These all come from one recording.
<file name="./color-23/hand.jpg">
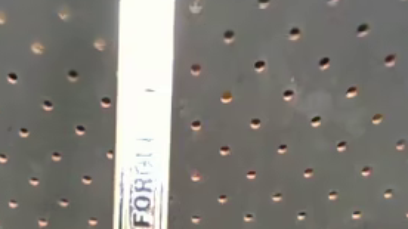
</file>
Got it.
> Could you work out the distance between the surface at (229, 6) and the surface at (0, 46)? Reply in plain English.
The actual distance between the surface at (229, 6) and the surface at (0, 46) is close to 0.093 metres.
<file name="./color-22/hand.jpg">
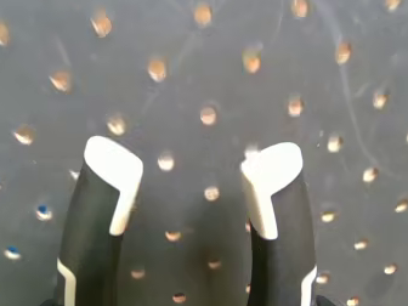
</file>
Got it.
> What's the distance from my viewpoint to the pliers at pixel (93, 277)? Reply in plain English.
From the viewpoint of this photo, the pliers at pixel (93, 277) are 0.079 metres away.
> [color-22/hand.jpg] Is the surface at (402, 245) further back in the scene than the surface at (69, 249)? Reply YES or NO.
YES
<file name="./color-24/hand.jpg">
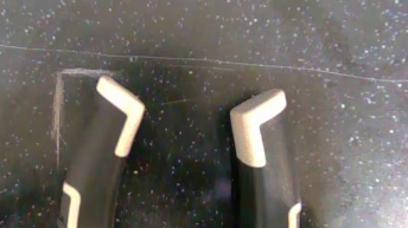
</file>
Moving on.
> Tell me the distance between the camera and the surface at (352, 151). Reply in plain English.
The surface at (352, 151) lies at roughly 0.110 metres from the camera.
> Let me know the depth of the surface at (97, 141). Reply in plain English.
Relative to the camera, the surface at (97, 141) sits at a depth of 0.083 metres.
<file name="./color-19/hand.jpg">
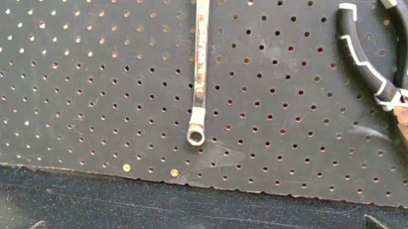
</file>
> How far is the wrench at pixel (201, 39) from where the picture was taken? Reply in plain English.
Looking through the camera, the wrench at pixel (201, 39) is about 0.294 metres away.
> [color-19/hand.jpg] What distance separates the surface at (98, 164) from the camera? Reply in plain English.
The z-distance from the camera to the surface at (98, 164) is 0.351 metres.
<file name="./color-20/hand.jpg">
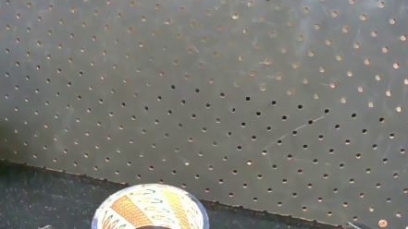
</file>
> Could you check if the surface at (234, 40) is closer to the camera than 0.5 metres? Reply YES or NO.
YES
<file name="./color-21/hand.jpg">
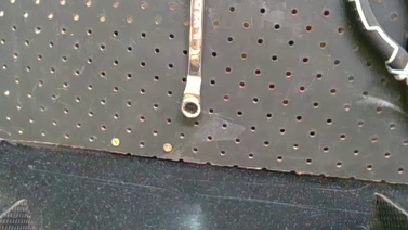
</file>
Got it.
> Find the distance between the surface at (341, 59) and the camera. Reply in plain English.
The depth of the surface at (341, 59) is 0.296 metres.
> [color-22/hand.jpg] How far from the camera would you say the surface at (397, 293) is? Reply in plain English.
Along the camera's viewing axis, the surface at (397, 293) is 0.150 metres out.
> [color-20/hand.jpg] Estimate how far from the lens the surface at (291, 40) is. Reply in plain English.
The surface at (291, 40) lies at roughly 0.301 metres from the camera.
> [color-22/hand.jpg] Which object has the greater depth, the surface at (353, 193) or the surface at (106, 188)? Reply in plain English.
Measured from the camera, the farther of the surface at (353, 193) and the surface at (106, 188) is the surface at (353, 193).
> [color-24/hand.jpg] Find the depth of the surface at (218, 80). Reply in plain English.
Looking through the camera, the surface at (218, 80) is about 0.102 metres away.
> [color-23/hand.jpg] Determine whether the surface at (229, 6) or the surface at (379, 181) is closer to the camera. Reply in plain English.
Of the surface at (229, 6) and the surface at (379, 181), nearest the camera position is the surface at (229, 6).
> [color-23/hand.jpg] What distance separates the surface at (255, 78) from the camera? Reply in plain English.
The image puts the surface at (255, 78) at a depth of 0.208 metres.
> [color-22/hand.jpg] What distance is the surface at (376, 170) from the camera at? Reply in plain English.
The surface at (376, 170) sits 0.132 metres from the camera.
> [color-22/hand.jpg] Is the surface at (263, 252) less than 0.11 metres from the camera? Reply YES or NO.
YES
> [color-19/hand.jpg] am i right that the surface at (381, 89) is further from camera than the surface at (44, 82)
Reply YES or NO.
NO
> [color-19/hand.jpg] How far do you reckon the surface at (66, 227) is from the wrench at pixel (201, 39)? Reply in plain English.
Going straight from the surface at (66, 227) to the wrench at pixel (201, 39) covers 0.211 metres.
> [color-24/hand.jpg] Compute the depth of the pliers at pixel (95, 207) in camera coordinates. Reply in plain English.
Measured from the camera, the pliers at pixel (95, 207) are 0.083 metres away.
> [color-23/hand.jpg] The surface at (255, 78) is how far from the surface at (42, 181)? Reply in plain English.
The straight-line distance between the surface at (42, 181) and the surface at (255, 78) is 0.108 metres.
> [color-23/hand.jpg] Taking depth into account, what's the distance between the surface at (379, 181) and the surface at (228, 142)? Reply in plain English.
Measured point to point, the surface at (379, 181) and the surface at (228, 142) are 0.074 metres apart.
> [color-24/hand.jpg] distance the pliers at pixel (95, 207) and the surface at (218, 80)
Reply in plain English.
distance from the pliers at pixel (95, 207) to the surface at (218, 80) is roughly 0.045 metres
